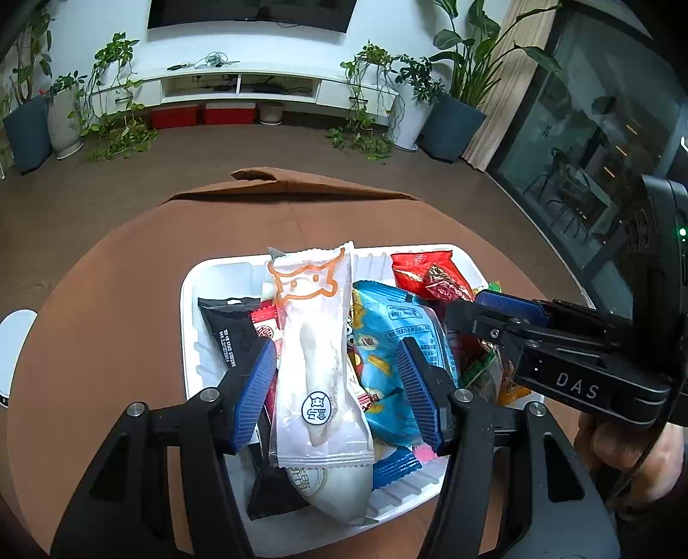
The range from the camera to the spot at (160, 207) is 217 millimeters.
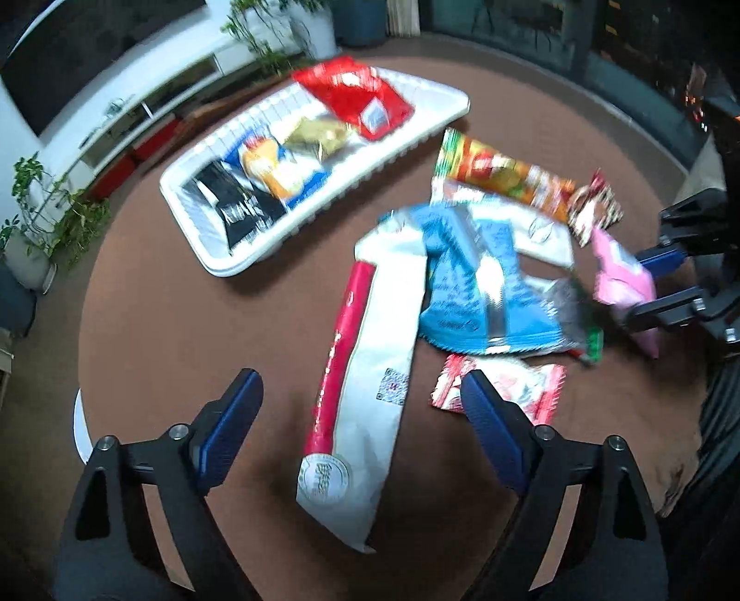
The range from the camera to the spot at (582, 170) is 188 millimeters.
